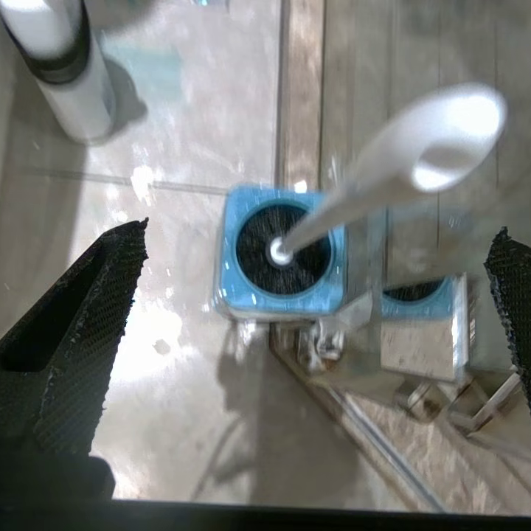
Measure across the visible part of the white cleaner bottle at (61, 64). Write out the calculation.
Physical span: about 5.9 cm
Opposite edges: (34, 75), (99, 51)
Span in the image = sqrt((99 - 34)^2 + (75 - 51)^2) = 69 px
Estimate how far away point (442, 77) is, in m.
0.619
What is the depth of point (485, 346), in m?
0.212
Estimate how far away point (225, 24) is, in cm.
59.5
